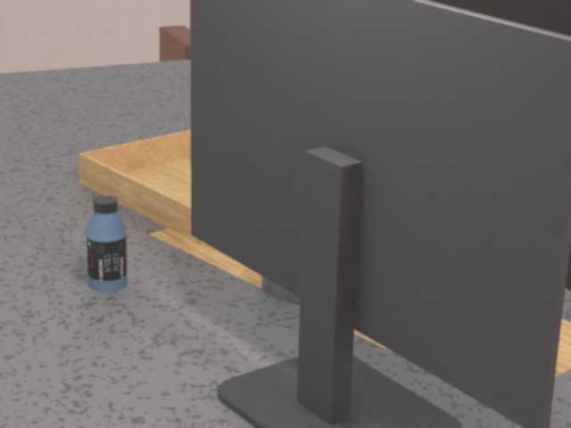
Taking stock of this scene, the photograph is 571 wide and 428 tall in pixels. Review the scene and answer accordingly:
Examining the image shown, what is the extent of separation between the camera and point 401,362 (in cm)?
137.2

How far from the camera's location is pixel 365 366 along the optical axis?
1339mm

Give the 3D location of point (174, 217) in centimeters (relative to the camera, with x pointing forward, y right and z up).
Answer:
(170.9, -15.3, -0.4)

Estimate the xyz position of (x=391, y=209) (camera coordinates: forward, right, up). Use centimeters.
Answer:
(112.2, 9.6, 0.4)

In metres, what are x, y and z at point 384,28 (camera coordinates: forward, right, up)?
(1.080, 0.087, 0.162)

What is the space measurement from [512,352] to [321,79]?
31.8cm

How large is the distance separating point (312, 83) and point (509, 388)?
345 millimetres

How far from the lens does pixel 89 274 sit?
5.015ft

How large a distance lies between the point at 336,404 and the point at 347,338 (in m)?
0.070

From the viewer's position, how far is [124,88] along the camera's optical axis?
2410 mm

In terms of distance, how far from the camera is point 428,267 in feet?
3.596

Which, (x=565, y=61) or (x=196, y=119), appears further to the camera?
(x=196, y=119)

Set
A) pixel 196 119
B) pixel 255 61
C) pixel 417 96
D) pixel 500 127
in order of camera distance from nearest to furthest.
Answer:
pixel 500 127 → pixel 417 96 → pixel 255 61 → pixel 196 119

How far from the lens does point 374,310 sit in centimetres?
117.2

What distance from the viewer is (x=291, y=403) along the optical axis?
1.261 meters

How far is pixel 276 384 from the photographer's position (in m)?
1.297

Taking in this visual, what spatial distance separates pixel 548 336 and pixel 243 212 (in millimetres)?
429

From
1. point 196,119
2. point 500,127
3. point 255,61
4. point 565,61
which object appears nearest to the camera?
point 565,61

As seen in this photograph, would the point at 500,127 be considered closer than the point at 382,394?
Yes

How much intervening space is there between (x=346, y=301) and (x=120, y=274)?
1.418ft

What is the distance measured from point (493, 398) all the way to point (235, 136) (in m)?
0.413

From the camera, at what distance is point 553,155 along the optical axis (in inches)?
37.46

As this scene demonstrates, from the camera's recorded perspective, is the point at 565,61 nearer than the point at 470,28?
Yes
